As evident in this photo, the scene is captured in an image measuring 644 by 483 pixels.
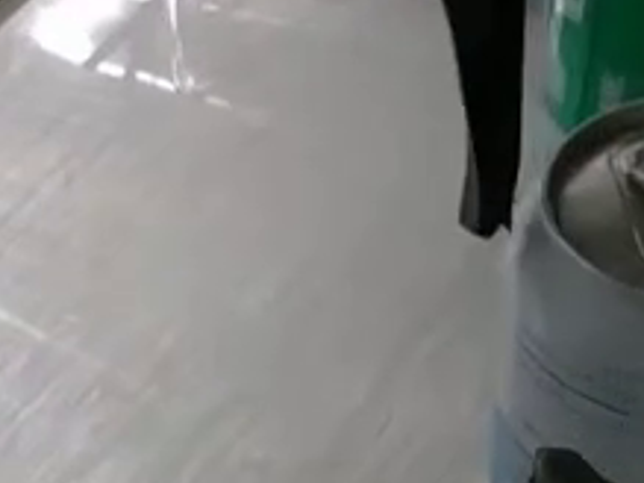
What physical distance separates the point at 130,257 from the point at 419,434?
0.439 ft

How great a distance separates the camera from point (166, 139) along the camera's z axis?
41.3 centimetres

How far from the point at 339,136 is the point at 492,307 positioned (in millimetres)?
105

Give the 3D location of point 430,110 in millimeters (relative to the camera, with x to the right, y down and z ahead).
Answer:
(41, -52, 404)

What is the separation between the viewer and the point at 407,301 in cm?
34.0

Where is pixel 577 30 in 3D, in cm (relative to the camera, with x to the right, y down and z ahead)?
(7.3, -6.1, 30.5)

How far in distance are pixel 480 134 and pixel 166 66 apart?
29.2 centimetres

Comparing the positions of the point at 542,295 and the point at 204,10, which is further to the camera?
the point at 204,10

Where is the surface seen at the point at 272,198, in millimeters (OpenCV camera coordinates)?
(-21, -16, 381)

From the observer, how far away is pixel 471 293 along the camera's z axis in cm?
34.0

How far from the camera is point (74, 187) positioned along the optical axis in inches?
15.75

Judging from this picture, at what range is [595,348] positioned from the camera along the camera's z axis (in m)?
0.189

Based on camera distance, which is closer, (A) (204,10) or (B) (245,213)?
(B) (245,213)

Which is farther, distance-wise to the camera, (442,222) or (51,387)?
(442,222)

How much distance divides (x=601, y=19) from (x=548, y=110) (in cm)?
5.2

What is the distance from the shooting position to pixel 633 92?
1.006 ft

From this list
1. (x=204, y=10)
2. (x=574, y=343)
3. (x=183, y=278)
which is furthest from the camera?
(x=204, y=10)

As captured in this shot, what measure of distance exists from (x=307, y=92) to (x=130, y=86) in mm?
83

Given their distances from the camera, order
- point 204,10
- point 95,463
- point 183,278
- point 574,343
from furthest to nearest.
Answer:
point 204,10
point 183,278
point 95,463
point 574,343

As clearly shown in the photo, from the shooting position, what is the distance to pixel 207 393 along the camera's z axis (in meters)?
0.323

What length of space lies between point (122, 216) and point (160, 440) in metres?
0.109

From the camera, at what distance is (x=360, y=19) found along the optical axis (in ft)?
1.478

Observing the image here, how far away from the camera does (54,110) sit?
43.6 cm
